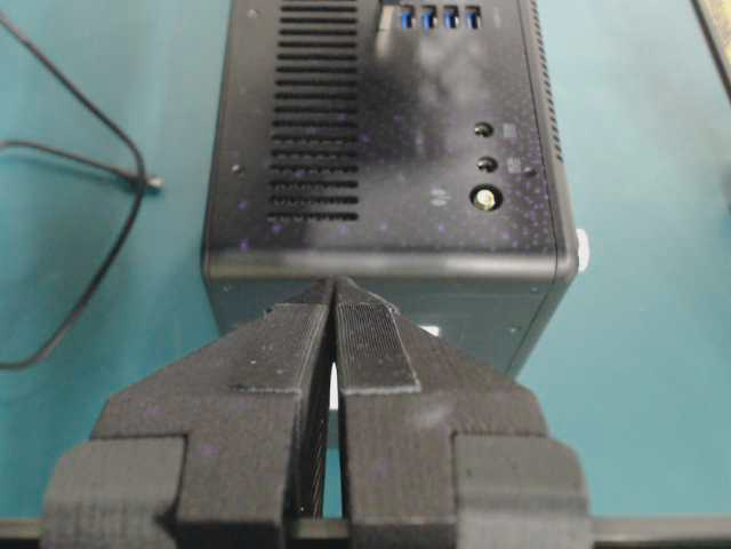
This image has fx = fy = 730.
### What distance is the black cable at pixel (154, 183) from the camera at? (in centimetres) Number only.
47

